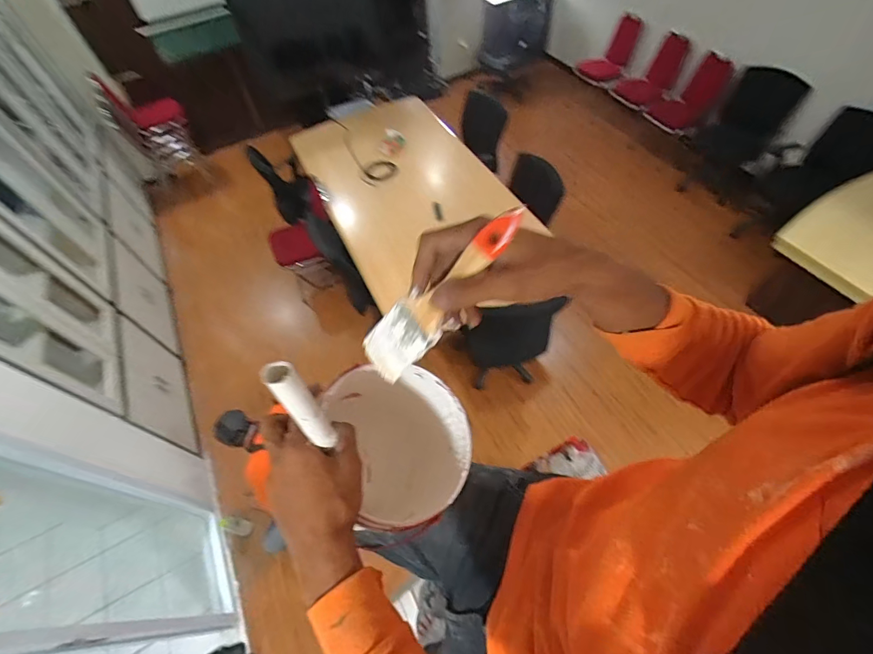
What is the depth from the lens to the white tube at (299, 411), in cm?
31.9
